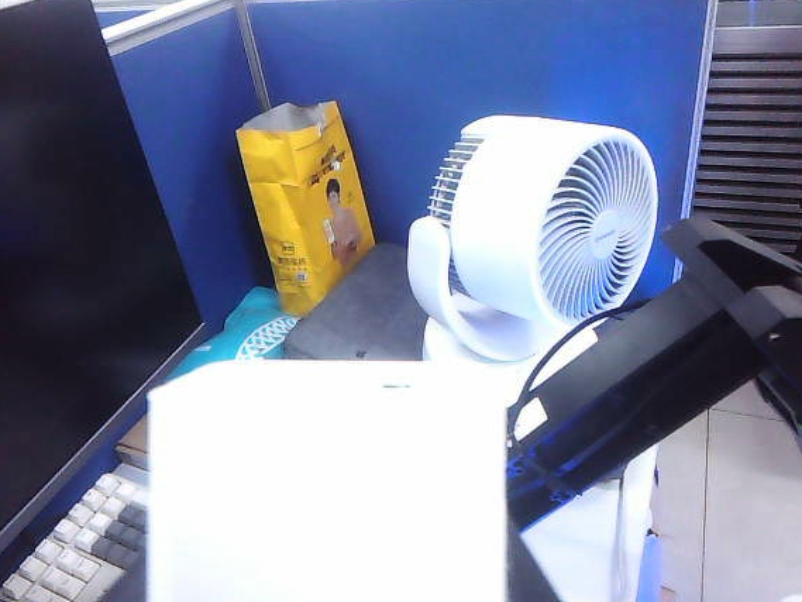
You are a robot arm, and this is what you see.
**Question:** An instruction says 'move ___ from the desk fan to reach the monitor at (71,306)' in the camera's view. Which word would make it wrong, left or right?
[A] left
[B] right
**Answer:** [B]

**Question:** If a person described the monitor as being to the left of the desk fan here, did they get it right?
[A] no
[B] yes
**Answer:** [B]

